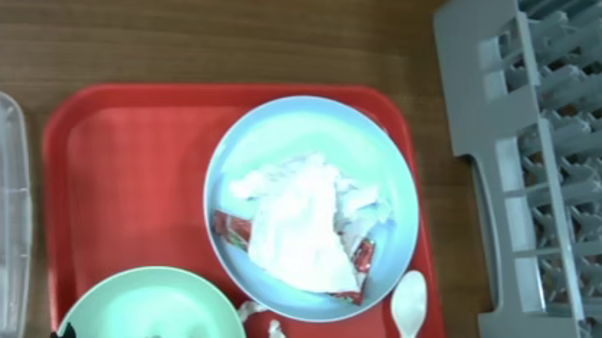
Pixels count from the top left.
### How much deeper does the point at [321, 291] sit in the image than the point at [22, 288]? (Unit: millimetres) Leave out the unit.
49

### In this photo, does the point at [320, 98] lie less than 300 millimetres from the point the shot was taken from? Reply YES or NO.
NO

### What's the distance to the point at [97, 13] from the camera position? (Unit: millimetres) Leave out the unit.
382

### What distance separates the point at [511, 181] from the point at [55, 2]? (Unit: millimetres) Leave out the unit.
398

